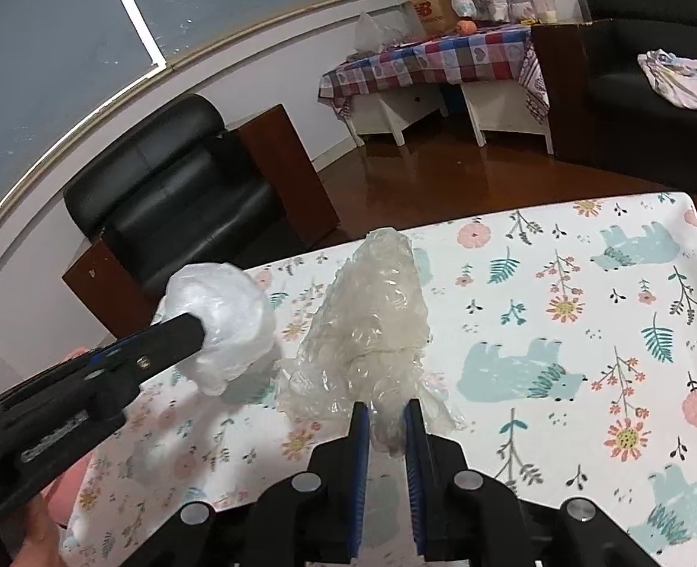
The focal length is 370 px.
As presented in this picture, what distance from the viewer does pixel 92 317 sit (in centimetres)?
155.1

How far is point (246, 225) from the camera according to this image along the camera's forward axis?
45.42 inches

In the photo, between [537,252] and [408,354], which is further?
[537,252]

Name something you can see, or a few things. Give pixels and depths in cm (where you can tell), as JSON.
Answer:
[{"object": "floral tablecloth", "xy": [628, 364], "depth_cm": 13.5}, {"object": "clear bubble-wrap wad", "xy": [373, 322]}]

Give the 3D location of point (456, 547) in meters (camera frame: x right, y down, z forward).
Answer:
(0.020, 0.051, 0.055)

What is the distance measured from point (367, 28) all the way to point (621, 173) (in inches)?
55.33

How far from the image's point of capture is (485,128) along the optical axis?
4.697 ft

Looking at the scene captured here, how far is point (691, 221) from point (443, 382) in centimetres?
20.5

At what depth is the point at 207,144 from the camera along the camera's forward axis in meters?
1.405

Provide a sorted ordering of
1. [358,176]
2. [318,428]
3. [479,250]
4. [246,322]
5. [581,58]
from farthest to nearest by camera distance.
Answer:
[358,176] → [581,58] → [479,250] → [318,428] → [246,322]

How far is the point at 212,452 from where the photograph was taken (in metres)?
0.212

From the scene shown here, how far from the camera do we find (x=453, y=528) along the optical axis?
0.058 metres

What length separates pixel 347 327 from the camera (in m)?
0.135

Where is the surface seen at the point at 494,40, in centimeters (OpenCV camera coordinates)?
(49.2, -90.7, 104.0)

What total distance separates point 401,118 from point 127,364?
2.009m

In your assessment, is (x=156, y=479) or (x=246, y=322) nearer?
(x=246, y=322)

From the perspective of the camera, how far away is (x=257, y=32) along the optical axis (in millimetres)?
1560

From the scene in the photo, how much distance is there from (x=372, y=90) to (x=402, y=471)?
1.895 m
